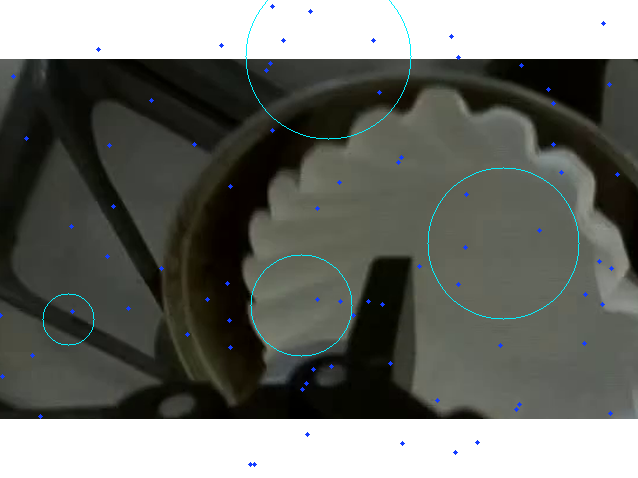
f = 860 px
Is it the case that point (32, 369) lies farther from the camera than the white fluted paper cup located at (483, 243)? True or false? true
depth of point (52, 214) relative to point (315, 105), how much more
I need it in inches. 5.8
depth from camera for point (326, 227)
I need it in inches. 10.9
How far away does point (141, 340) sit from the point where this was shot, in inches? 16.5
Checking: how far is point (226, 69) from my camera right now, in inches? 13.1
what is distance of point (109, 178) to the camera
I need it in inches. 14.8
